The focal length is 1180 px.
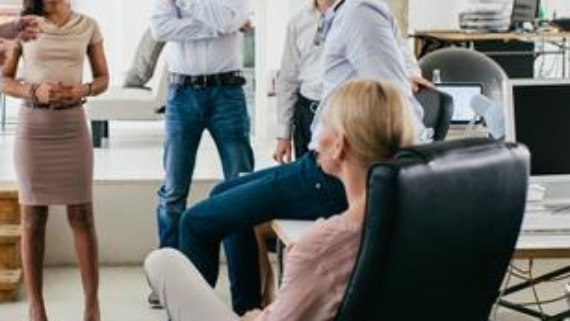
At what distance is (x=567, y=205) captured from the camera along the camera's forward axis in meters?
3.54

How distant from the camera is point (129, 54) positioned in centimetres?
1271

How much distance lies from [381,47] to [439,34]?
5.23 metres

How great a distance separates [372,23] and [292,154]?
186 centimetres

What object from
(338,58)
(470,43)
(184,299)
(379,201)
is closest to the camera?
(379,201)

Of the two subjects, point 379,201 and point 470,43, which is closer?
point 379,201

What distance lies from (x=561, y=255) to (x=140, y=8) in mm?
10184

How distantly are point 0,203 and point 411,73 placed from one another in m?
2.58

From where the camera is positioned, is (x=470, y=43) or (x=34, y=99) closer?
(x=34, y=99)

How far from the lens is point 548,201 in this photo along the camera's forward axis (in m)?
3.57

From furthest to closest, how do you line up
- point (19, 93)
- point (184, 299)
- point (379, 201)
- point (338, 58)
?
point (19, 93)
point (338, 58)
point (184, 299)
point (379, 201)

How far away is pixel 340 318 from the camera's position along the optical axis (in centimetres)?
206

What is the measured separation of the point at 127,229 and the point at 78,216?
1510 millimetres

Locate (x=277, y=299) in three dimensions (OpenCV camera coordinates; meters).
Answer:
(-0.01, 0.27, 2.28)

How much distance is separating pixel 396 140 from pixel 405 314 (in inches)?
16.7

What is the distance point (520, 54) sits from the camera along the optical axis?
835cm

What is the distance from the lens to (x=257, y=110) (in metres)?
8.38

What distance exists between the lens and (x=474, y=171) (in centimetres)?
211

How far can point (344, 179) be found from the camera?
2.47 metres

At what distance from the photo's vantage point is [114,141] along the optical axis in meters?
9.57

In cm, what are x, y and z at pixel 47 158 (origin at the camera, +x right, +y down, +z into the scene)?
(-92, -1, 453)

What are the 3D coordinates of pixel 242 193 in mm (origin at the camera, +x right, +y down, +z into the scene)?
(-125, 97, 3435)

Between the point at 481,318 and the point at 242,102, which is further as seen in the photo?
the point at 242,102
